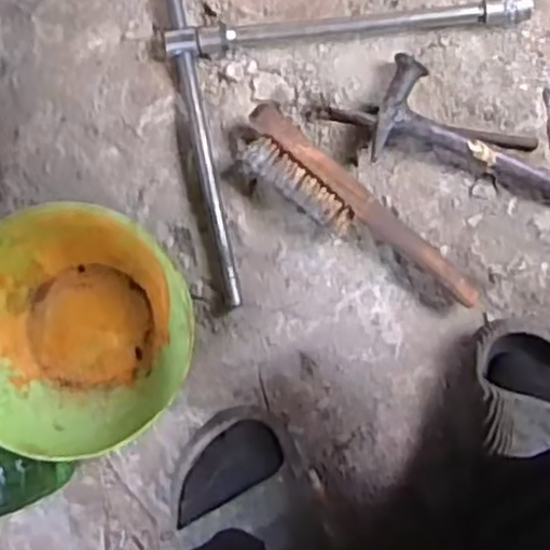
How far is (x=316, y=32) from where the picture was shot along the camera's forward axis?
0.64m

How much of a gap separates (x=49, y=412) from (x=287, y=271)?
229 mm

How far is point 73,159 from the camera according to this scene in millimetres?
681

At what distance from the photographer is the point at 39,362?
675mm

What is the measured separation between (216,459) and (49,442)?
5.27 inches

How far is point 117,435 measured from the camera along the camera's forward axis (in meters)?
0.64

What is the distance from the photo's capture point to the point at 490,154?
61.8 centimetres

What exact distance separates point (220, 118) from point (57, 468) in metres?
0.32

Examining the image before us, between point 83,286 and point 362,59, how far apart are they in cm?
30.9

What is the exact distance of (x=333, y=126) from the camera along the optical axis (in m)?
0.66

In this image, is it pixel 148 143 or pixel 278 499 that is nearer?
pixel 278 499

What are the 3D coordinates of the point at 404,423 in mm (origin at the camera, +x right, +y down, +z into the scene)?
(113, 128, 659)

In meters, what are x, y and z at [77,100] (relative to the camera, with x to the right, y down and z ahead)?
(-0.168, -0.150, 0.673)

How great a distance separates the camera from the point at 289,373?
0.67 meters

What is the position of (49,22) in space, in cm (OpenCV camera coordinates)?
(-19.0, -21.4, 66.6)

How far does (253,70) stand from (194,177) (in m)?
0.10

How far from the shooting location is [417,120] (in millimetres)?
624

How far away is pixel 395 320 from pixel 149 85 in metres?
0.29

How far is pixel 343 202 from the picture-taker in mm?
634
